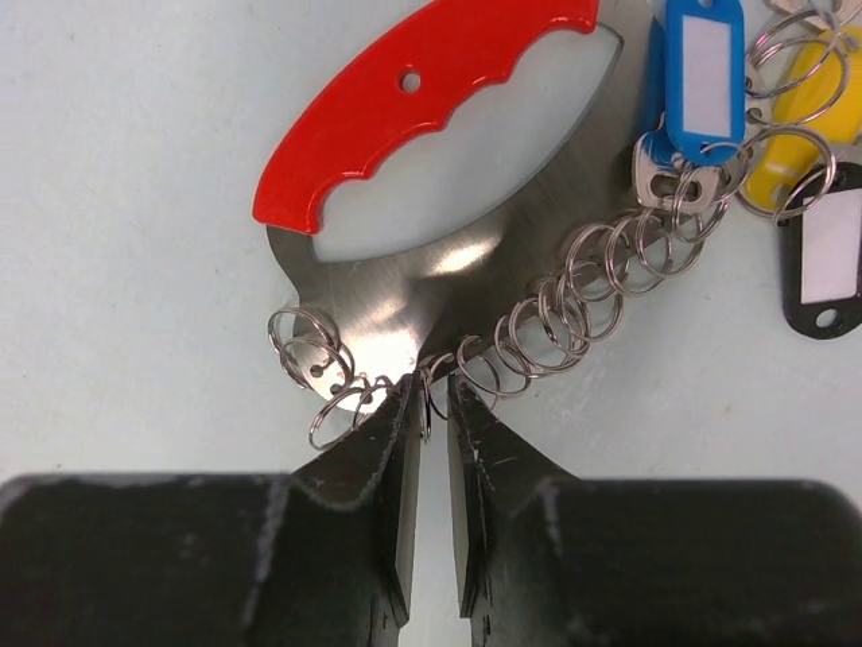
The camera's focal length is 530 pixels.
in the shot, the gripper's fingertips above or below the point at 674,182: below
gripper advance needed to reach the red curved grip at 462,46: 7.0cm
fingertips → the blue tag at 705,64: 11.2cm
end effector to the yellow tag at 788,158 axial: 4.4cm
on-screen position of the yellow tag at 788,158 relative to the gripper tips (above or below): above
